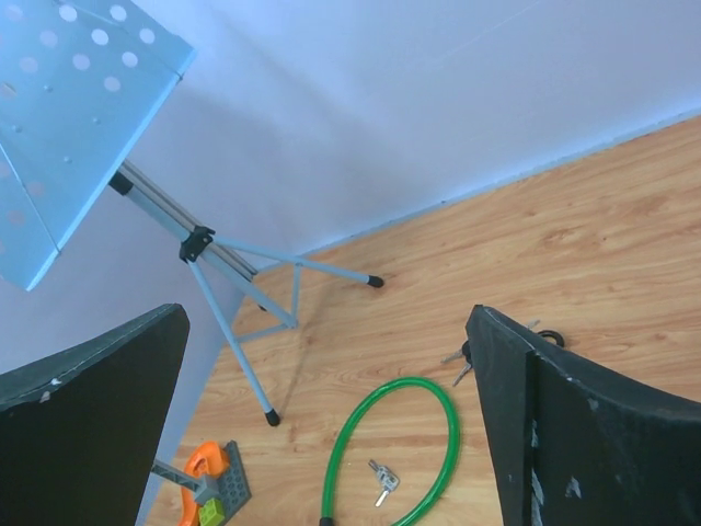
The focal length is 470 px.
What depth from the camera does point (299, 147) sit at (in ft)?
2.911

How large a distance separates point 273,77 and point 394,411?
56.8cm

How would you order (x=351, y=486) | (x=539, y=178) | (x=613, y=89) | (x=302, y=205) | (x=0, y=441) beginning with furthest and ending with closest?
(x=302, y=205) > (x=539, y=178) > (x=613, y=89) > (x=351, y=486) > (x=0, y=441)

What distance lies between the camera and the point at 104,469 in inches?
3.93

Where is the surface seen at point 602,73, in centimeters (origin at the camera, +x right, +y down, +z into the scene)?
(35.3, -26.5, 66.0)

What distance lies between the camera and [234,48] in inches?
30.01

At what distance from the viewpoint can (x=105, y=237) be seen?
3.171 feet

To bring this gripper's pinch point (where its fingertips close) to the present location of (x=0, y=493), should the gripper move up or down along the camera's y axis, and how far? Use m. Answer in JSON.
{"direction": "down", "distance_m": 0.018}

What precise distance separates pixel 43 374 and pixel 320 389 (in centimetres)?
70.4

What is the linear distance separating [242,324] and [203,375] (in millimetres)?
140

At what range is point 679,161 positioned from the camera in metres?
0.615

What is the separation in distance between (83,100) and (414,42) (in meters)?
0.462

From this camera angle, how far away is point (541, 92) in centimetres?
70.1

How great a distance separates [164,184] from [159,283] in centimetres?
22.2

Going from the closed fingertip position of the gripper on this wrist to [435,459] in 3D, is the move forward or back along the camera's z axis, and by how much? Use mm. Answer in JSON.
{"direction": "forward", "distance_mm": 414}

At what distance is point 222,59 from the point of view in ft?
2.565

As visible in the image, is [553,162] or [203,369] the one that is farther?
[203,369]

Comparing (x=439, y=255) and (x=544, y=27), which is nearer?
(x=544, y=27)

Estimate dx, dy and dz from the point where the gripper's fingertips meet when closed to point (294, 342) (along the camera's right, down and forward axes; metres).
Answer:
(-0.099, 0.135, 0.749)

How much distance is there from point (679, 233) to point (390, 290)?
0.418m

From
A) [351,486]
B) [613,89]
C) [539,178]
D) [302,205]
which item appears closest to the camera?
[351,486]

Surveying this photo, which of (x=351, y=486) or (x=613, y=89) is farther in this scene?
(x=613, y=89)

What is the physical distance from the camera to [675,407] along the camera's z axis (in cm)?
7.0

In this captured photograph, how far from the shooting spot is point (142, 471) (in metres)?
0.118

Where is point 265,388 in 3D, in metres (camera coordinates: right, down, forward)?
(-0.157, 0.231, 0.864)

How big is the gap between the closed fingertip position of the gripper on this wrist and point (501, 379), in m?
0.058

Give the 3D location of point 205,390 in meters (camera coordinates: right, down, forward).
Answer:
(-0.308, 0.271, 0.990)
